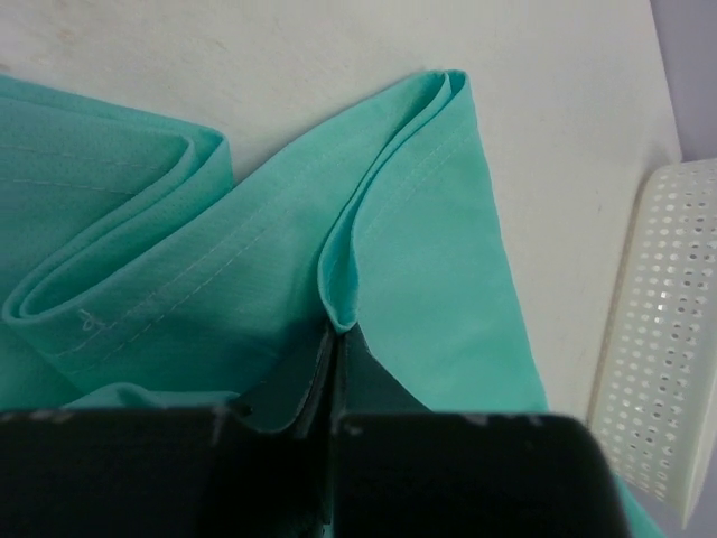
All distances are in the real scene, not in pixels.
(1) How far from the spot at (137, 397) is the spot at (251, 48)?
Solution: about 9.4 cm
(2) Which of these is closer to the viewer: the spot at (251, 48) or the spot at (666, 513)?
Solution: the spot at (251, 48)
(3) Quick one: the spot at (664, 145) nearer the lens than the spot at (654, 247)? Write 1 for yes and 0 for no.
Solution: 0
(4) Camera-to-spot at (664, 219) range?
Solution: about 39.0 cm
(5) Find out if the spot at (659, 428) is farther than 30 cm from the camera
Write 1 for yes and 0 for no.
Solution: 1
